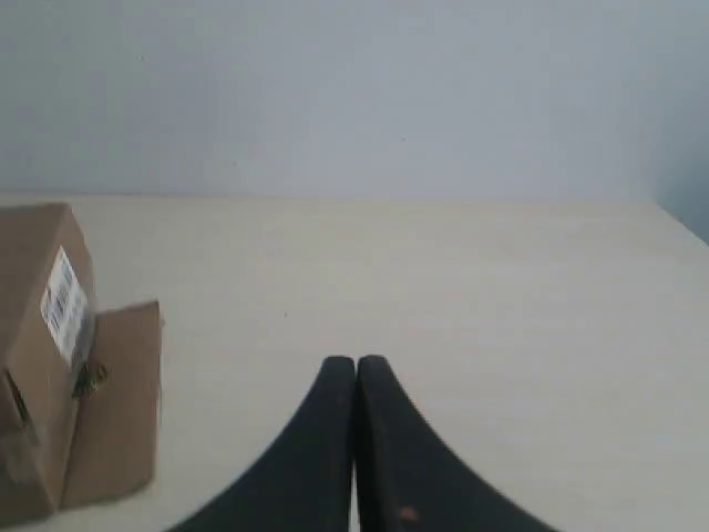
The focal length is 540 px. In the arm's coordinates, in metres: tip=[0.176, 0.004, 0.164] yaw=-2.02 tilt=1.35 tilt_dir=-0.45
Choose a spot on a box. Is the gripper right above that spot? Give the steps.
Box: pixel (45, 333)
Spot straight below the gripper: below the image
Error right in the image ≈ -0.172 m
Error up in the image ≈ 0.154 m
Image right, in the arm's axes = (cos(yaw), sin(yaw)) = (cos(-2.02), sin(-2.02)) = (-0.434, -0.901)
Image up, in the arm's axes = (-sin(yaw), cos(yaw)) = (0.901, -0.434)
Move = error right · image right + error up · image up = -0.172 · (-0.434, -0.901) + 0.154 · (0.901, -0.434) = (0.213, 0.088) m
Goal = tip + move = (0.176, 0.004) + (0.213, 0.088) = (0.389, 0.092) m
Distance to move = √(0.213² + 0.088²) = 0.230 m
Lined up (within 0.02 m)? 0.230 ≥ 0.02, so no
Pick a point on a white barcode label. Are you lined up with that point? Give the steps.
White barcode label: pixel (63, 302)
Spot straight below the gripper: below the image
Error right in the image ≈ -0.181 m
Error up in the image ≈ 0.194 m
Image right, in the arm's axes = (cos(yaw), sin(yaw)) = (cos(-2.02), sin(-2.02)) = (-0.434, -0.901)
Image up, in the arm's axes = (-sin(yaw), cos(yaw)) = (0.901, -0.434)
Move = error right · image right + error up · image up = -0.181 · (-0.434, -0.901) + 0.194 · (0.901, -0.434) = (0.253, 0.079) m
Goal = tip + move = (0.176, 0.004) + (0.253, 0.079) = (0.429, 0.083) m
Distance to move = √(0.253² + 0.079²) = 0.265 m
Lined up (within 0.02 m)? 0.265 ≥ 0.02, so no
